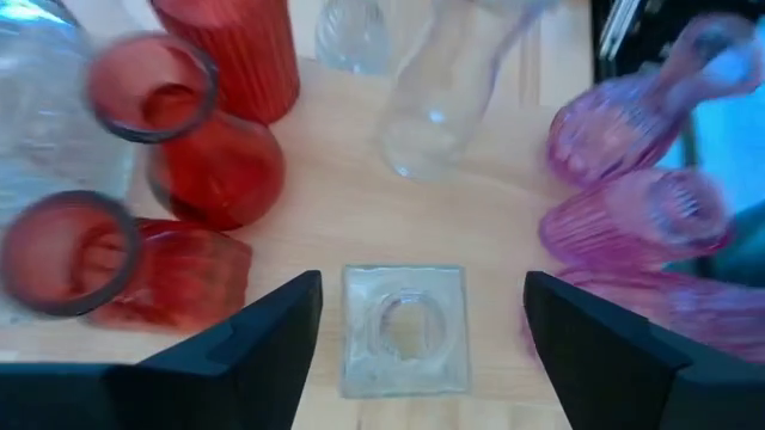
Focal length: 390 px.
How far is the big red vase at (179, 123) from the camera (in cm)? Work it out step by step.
Real size ≈ 9.6 cm
Edge pixels: (114, 45), (257, 217)
Size in the image = √((257 − 114)² + (217 − 45)²) = 224 px
Distance from the camera = focal length × real size / size in the image = 390 × 9.6 / 224 = 16.7 cm
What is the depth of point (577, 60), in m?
0.465
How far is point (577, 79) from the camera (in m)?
0.459
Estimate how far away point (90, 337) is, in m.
0.197
